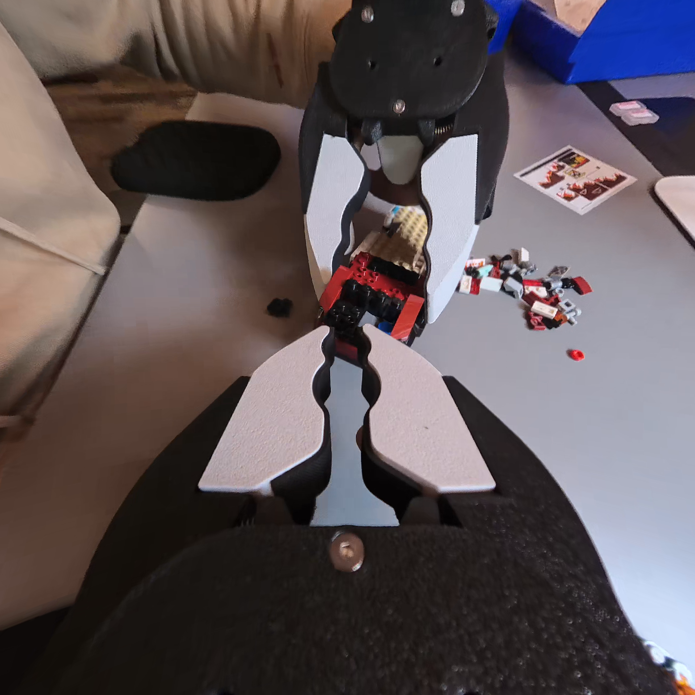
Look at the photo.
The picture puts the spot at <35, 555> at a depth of 0.160 m.
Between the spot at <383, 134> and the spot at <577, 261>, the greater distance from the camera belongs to the spot at <577, 261>.
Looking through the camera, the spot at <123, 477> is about 0.179 m away.
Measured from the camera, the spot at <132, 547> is 0.054 m away.
